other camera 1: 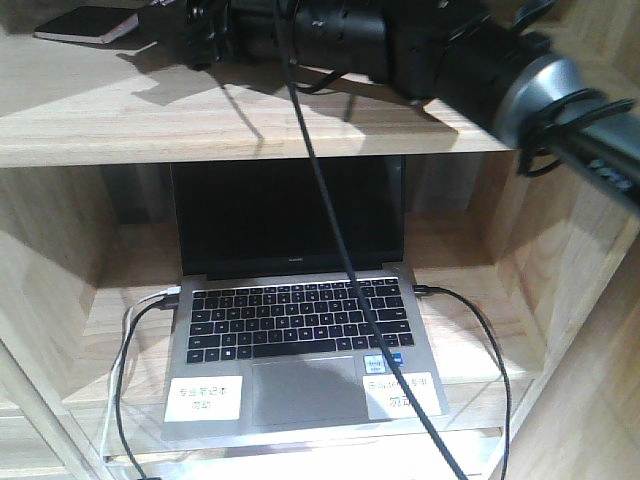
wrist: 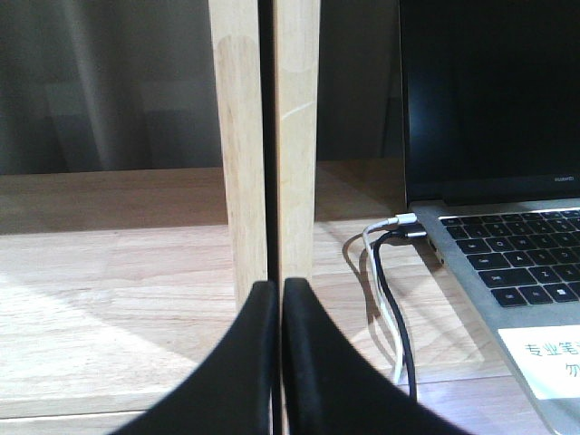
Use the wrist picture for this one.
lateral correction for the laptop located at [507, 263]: right
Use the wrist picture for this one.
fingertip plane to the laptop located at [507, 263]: 20.0 centimetres
